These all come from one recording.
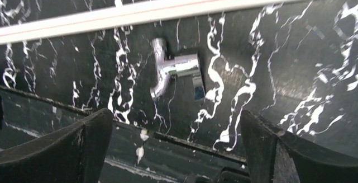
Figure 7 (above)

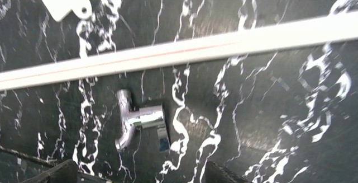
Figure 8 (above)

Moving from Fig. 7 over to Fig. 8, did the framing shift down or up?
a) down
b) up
b
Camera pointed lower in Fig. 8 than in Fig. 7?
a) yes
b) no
b
